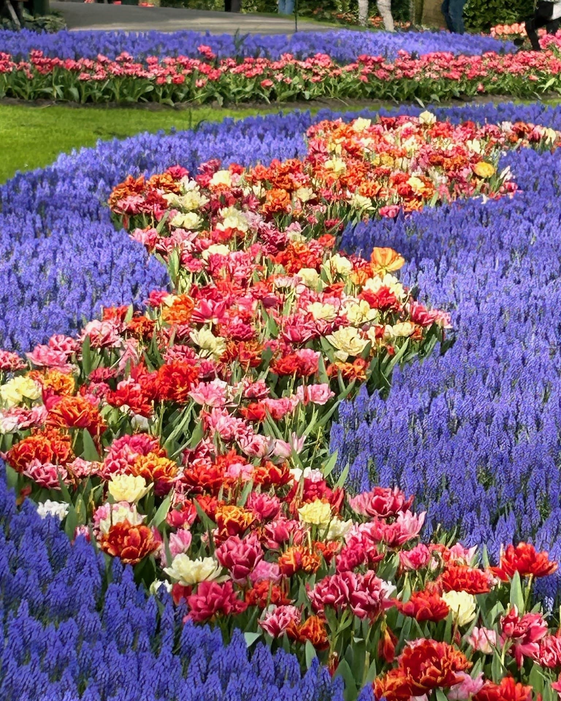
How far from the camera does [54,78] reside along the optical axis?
11703 mm

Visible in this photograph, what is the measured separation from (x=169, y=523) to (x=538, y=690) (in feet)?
3.22

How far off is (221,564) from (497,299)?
2.59 m

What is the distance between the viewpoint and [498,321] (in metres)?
4.23

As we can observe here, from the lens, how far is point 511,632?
213 cm

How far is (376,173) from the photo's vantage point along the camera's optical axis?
23.1 feet

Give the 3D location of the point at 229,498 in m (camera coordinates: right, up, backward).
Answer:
(-0.14, -0.40, -2.68)

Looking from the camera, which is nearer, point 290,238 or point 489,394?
point 489,394

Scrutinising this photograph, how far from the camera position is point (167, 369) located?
3.21 metres

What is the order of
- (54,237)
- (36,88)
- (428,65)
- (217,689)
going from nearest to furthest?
(217,689)
(54,237)
(36,88)
(428,65)

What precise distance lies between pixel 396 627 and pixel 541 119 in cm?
872

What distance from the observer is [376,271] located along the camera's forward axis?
468cm

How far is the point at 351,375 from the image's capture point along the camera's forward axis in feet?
12.0

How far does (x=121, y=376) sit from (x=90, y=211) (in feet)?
8.90

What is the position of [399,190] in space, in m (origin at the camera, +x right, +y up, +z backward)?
(0.77, 1.05, -6.43)

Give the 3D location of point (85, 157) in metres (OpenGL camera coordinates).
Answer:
(-1.48, 1.46, -7.45)

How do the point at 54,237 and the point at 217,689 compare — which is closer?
the point at 217,689

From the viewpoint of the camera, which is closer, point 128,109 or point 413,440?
point 413,440

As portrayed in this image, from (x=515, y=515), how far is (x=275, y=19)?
22978 mm

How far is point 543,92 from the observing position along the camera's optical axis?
1519 centimetres

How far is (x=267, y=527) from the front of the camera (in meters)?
2.45

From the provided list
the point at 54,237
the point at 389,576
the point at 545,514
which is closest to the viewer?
the point at 389,576

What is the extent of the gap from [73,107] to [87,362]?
858cm
